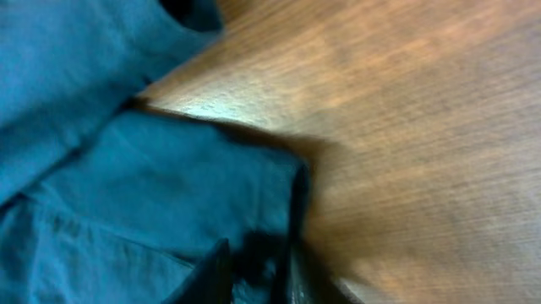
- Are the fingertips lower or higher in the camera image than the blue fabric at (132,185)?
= lower
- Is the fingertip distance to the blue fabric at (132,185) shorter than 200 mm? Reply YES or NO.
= YES
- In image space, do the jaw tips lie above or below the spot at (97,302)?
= above
